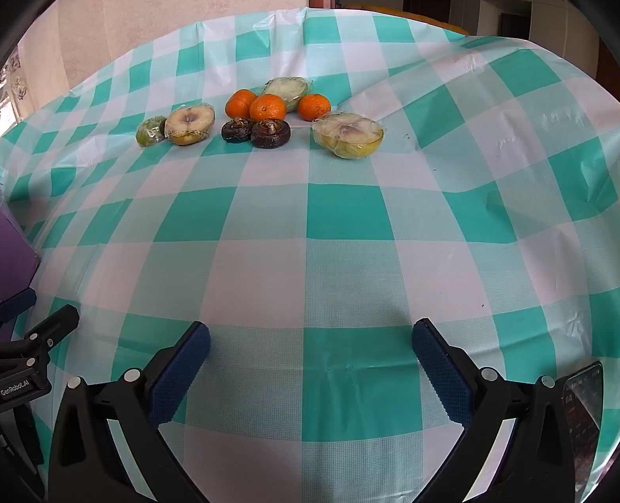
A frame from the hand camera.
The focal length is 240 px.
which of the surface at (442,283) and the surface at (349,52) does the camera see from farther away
I'd go with the surface at (349,52).
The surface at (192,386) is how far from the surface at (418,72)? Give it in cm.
33.2 cm or so.
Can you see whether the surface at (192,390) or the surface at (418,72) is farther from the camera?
The surface at (418,72) lies farther out.
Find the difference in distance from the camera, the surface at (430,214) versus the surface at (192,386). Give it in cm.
by 6.8 cm
